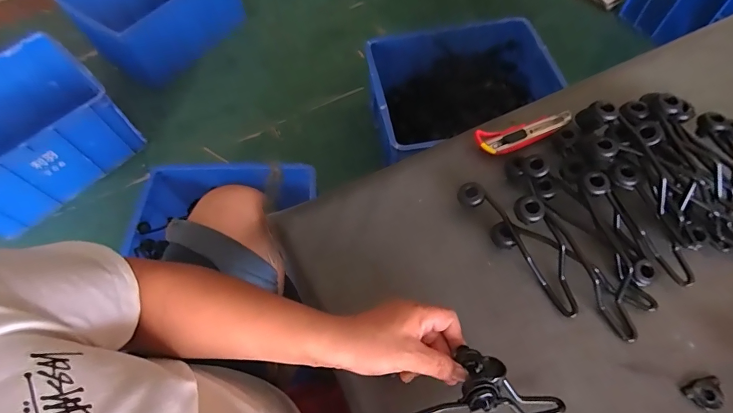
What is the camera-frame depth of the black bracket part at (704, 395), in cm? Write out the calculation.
Edge pixels: (681, 393), (723, 393)
Physical size across the view ≈ 4.4 cm
Apparent size = 723 − 681 = 42 px
Focal length ≈ 380 px
Distance = focal length × physical size / apparent size = 380 × 4.4 / 42 = 39.8 cm
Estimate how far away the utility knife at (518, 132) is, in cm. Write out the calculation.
Edge pixels: (474, 139), (572, 118)
Physical size across the view ≈ 14.6 cm
Apparent size = √((572 − 474)² + (139 − 118)²) = 100 px
Distance = focal length × physical size / apparent size = 380 × 14.6 / 100 = 55.5 cm
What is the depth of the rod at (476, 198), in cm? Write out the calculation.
Edge pixels: (463, 184), (578, 310)
Physical size across the view ≈ 21.3 cm
Apparent size = √((578 − 463)² + (310 − 184)²) = 171 px
Distance = focal length × physical size / apparent size = 380 × 21.3 / 171 = 47.3 cm
